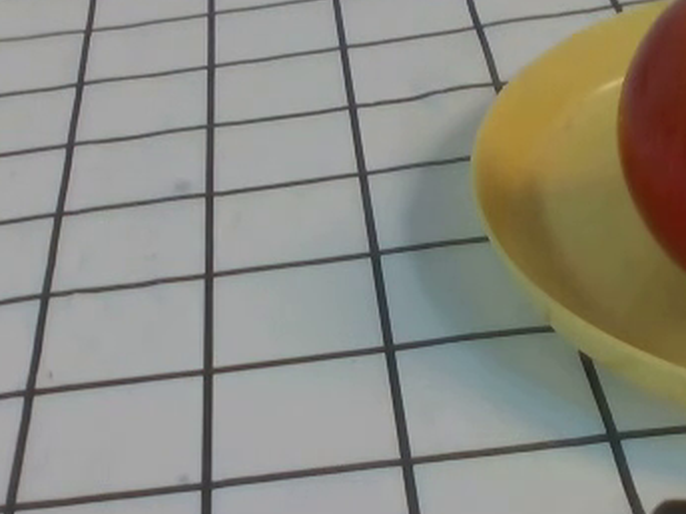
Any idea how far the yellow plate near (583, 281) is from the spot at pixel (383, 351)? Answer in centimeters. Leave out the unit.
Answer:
5.7
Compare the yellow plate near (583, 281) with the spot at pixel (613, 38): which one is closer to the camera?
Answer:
yellow plate near (583, 281)
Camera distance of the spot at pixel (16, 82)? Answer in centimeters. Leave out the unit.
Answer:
45.3
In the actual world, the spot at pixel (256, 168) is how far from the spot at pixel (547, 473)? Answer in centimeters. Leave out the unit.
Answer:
15.5
